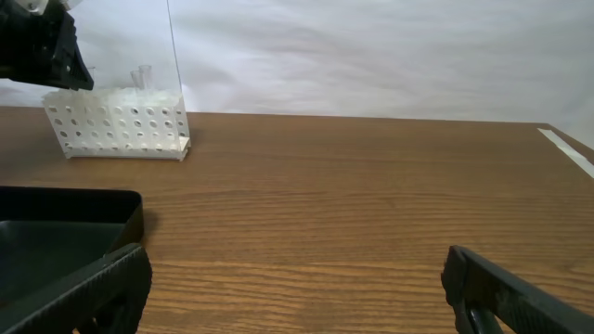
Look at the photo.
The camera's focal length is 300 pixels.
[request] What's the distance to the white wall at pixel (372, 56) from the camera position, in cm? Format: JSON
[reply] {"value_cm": 56.8}
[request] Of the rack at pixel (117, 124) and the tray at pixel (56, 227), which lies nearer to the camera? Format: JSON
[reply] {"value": "tray"}
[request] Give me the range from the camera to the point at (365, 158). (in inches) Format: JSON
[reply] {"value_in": 19.3}
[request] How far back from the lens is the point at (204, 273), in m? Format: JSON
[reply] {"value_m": 0.292}
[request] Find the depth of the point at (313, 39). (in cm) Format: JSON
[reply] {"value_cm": 55.1}
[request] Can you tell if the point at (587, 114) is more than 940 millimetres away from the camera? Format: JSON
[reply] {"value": false}
